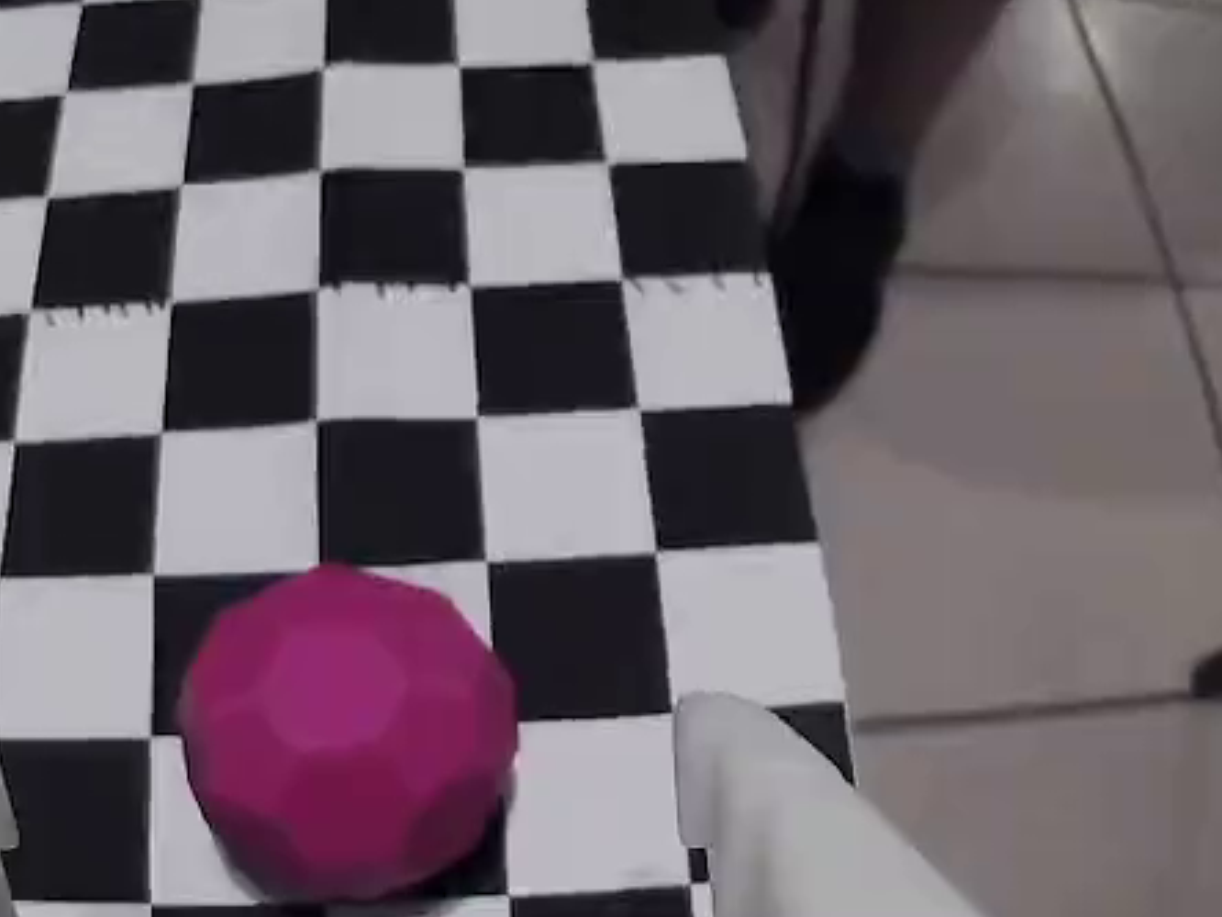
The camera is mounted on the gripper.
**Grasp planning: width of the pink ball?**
I'd estimate 1.3 in.

